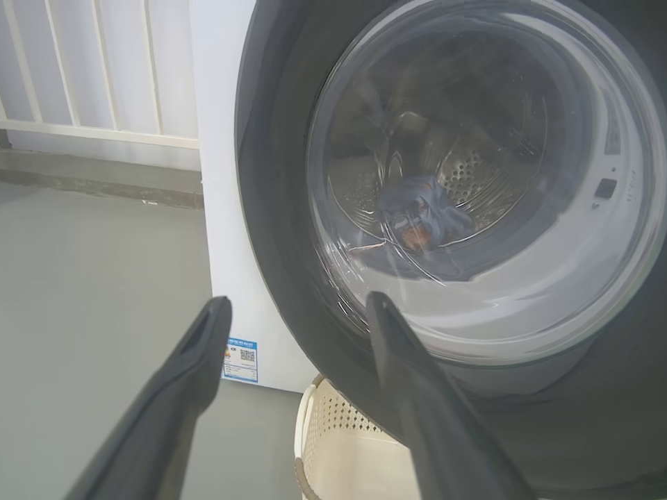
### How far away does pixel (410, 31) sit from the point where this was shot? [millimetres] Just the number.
314

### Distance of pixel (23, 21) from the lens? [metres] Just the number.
0.871

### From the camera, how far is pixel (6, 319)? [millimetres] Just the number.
657

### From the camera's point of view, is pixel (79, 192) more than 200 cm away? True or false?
False.

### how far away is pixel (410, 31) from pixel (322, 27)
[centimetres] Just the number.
8.3

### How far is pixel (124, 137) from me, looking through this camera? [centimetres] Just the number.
103.9

